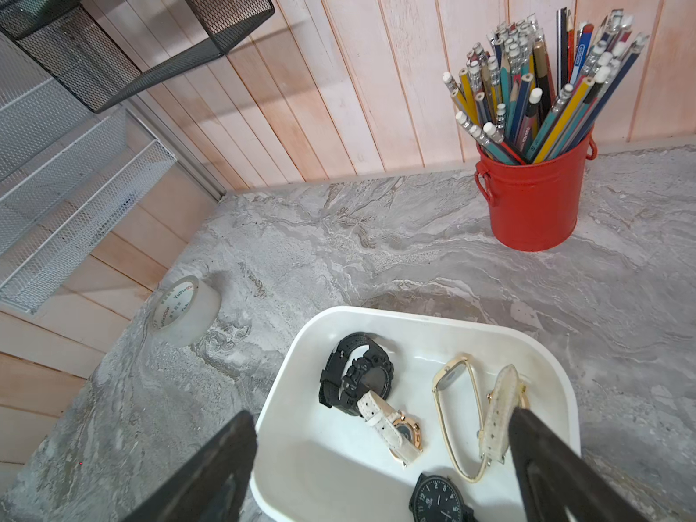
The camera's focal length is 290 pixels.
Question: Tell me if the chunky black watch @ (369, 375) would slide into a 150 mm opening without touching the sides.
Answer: yes

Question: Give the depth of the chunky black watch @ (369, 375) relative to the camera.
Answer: It's 278 mm away.

